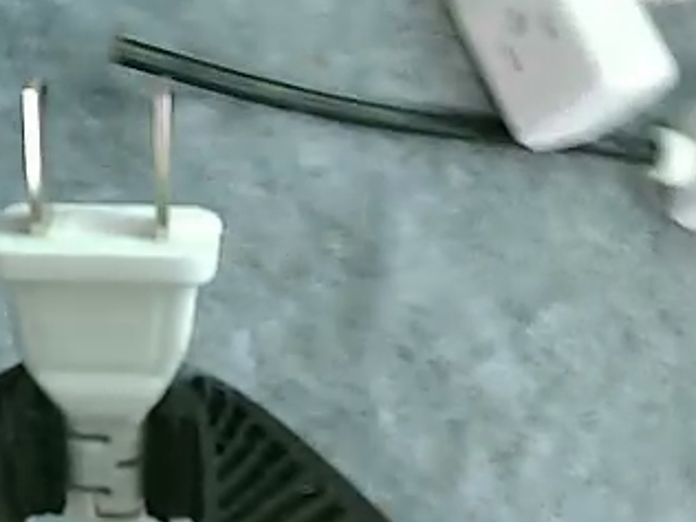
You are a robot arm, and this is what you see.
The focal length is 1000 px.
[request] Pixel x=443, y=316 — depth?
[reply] about 23.9 cm
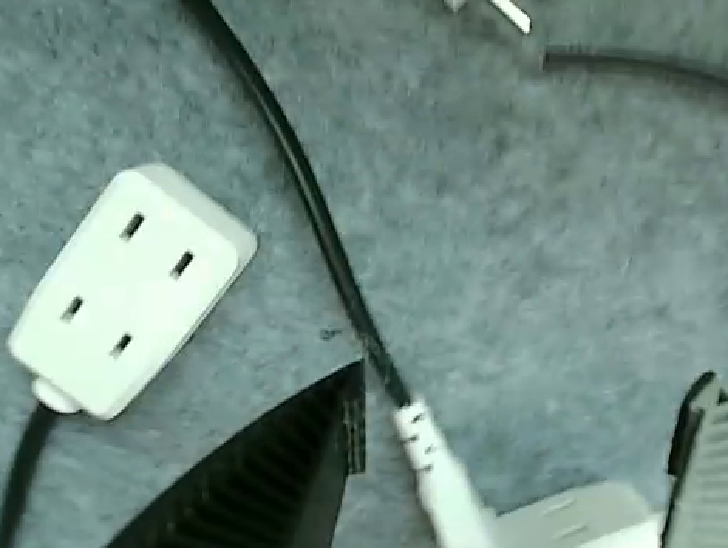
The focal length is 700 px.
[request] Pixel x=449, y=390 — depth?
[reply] about 15.8 cm
